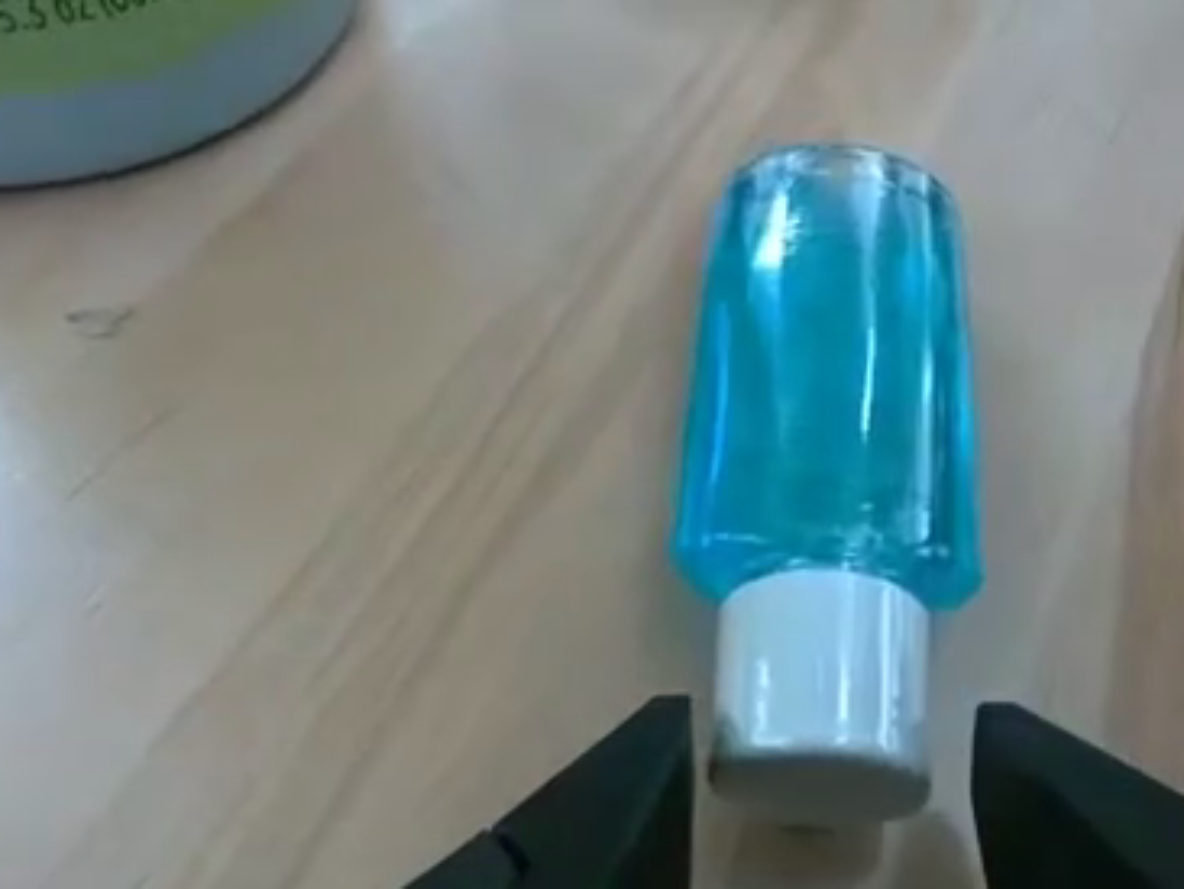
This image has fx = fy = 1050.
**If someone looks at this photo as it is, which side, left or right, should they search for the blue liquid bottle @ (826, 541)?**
Right.

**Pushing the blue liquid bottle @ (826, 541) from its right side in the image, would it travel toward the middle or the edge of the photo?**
The middle.

